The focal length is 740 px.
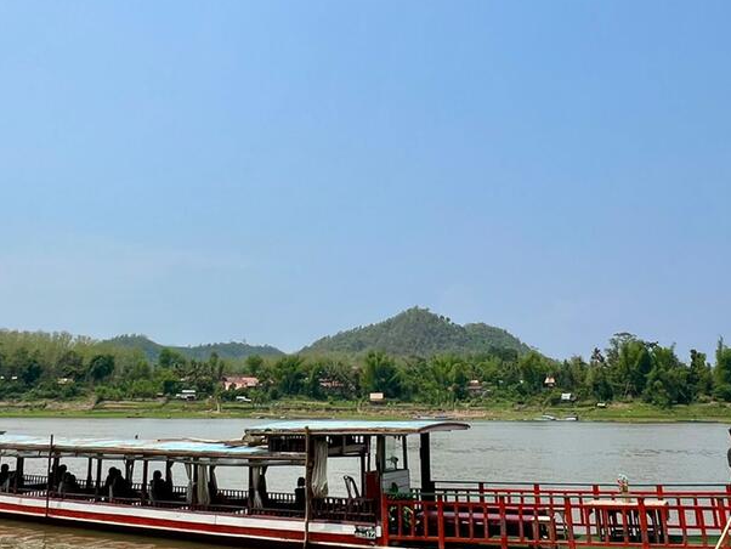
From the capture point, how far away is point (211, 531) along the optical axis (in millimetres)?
16943

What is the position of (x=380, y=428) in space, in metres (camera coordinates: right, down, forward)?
(0.30, 3.11, 15.12)

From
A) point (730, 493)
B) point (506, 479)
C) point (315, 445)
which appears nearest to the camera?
point (730, 493)

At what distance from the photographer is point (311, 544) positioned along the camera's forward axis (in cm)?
1596

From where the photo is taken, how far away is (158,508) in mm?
17906

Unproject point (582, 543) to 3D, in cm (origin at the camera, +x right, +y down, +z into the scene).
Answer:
(397, 494, 1394)

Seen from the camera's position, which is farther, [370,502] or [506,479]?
[506,479]

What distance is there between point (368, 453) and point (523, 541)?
383cm

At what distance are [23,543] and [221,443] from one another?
17.2 ft

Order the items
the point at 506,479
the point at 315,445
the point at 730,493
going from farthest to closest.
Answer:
the point at 506,479, the point at 315,445, the point at 730,493

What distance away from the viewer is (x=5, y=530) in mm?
19288

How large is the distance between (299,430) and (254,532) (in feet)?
7.96

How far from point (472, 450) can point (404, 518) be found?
3475 centimetres

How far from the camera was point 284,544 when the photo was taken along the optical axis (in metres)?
16.3

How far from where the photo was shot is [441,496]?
18.5m

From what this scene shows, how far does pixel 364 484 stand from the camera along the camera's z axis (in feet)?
53.3

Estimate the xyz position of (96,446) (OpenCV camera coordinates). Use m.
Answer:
(-6.72, 4.30, 18.59)

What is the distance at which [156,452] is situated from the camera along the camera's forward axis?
17.7 m

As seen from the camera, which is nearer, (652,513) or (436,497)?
(652,513)

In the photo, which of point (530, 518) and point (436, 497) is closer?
point (530, 518)

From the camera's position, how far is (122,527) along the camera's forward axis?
18.1 metres

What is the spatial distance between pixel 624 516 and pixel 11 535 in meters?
14.6

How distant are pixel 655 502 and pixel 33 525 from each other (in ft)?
50.5
